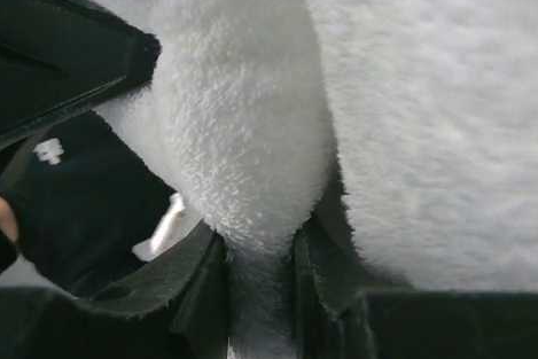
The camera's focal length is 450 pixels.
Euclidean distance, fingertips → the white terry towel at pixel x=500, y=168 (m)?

0.091

